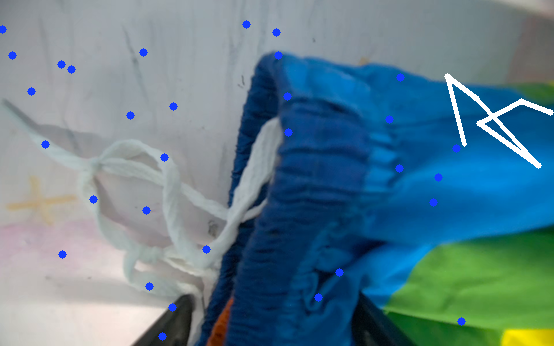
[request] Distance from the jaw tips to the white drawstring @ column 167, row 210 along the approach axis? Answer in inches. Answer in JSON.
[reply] {"result_in": 0.3}
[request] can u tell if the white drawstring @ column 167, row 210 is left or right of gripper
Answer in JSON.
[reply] {"result": "left"}
